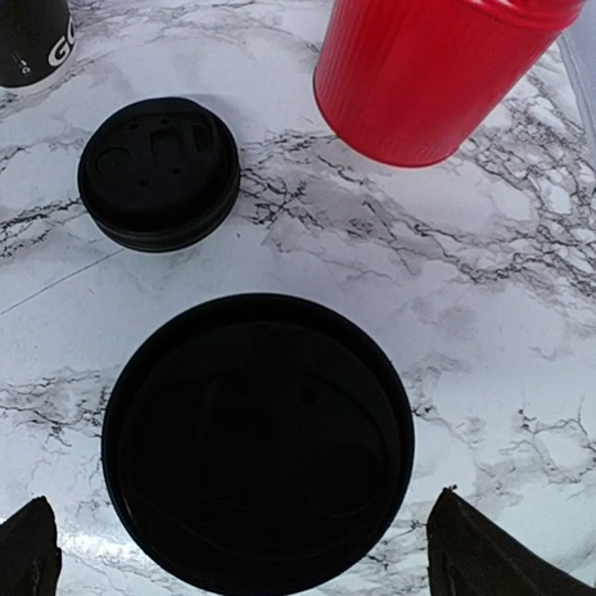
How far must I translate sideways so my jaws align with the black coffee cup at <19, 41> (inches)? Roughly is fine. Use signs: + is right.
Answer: -5
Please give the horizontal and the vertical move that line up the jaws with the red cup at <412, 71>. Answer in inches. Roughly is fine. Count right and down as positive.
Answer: (3, -4)
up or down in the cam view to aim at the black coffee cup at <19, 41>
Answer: up
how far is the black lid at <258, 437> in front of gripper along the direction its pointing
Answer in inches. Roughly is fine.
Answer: 1
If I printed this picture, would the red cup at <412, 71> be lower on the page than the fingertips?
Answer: no
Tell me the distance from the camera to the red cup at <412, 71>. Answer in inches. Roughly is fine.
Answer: 6
